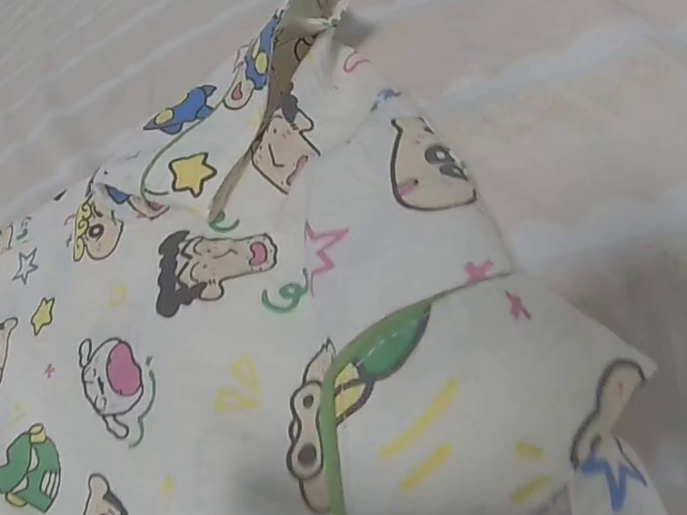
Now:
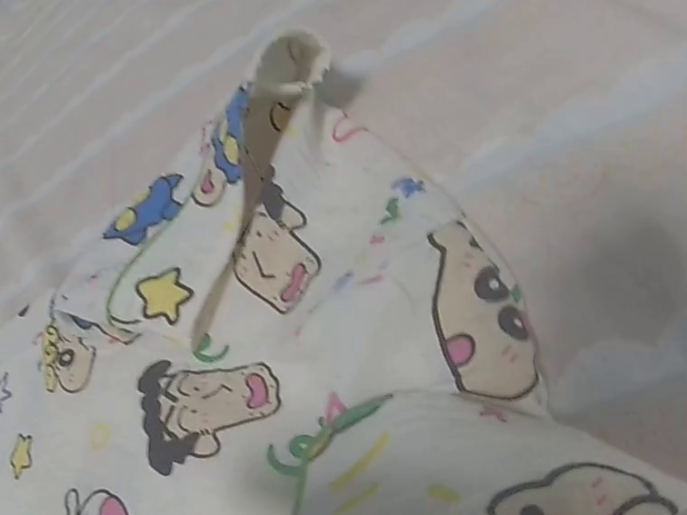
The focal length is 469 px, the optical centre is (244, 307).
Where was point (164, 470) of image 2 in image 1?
[171, 313]
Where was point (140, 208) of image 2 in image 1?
[177, 108]
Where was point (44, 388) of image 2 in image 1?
[71, 258]
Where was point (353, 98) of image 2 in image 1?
[363, 40]
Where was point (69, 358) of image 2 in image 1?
[99, 231]
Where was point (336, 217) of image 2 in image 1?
[337, 124]
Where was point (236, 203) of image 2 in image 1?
[260, 106]
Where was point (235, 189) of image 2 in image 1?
[261, 94]
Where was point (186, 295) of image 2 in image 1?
[210, 173]
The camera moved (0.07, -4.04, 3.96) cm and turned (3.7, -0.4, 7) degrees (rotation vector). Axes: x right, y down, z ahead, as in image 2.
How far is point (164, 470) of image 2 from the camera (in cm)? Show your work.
In image 1: (171, 313)
Lens distortion: small
Corrected for the turn = (171, 313) rotated by (-3.7, 0.4, -7) degrees = (177, 352)
Disparity in y = 352 - 470 = -118 px
Pixels from centre = 352 - 307 = 45 px
Depth = (focal length * move down - pixels from centre * move ahead) / disparity = (469 * (-4.04) - 45 * 3.96) / (-118) = (-1894.76 - 178.2) / (-118) = -2072.96 / (-118) = 17.6 cm
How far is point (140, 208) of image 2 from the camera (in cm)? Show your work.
In image 1: (177, 108)
Lens distortion: too large to triangulate
Depth by eye ≈ 20.4 cm
